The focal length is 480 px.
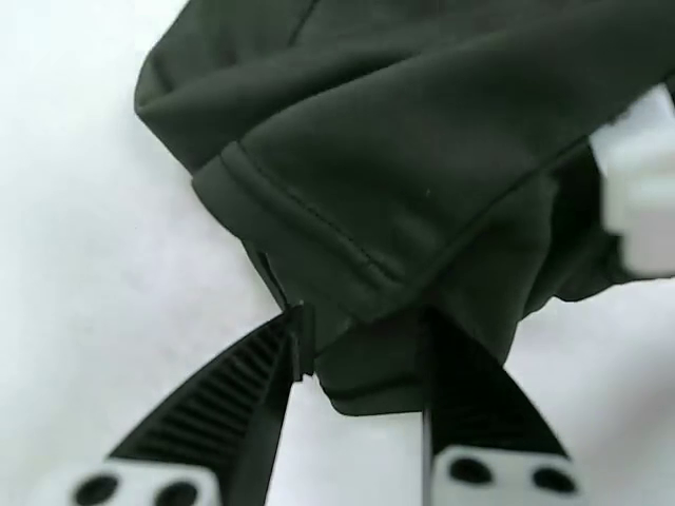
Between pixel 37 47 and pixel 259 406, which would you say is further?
pixel 37 47

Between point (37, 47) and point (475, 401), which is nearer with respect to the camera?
point (475, 401)

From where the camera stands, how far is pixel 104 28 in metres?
0.19

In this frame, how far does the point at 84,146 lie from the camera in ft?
0.67

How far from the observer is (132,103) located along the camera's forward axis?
19.8 cm

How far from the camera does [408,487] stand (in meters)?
0.22

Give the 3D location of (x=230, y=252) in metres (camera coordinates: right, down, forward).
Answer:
(-0.047, 0.000, 0.208)

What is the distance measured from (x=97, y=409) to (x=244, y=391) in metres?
0.17

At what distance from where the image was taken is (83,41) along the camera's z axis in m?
0.19

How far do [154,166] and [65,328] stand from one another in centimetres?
9.0

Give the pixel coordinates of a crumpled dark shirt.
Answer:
[421, 137]

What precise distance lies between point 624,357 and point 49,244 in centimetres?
25.6

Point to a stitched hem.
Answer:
[307,217]

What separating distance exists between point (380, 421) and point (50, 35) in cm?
21.6

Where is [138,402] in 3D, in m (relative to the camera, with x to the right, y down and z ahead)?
(-0.095, 0.072, 0.229)

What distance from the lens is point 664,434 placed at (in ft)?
0.68

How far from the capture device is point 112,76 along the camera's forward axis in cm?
19.6

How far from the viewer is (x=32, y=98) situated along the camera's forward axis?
0.20 metres

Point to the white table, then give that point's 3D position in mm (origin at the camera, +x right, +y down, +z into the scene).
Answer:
(84,265), at (-114, 5, 217)
